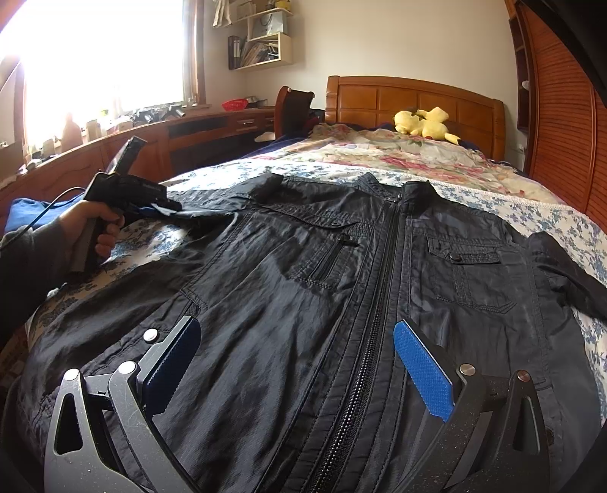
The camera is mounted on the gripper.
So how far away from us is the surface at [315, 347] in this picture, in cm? 14.7
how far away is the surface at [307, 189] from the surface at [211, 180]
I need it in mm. 324
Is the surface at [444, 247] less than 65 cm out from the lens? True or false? true
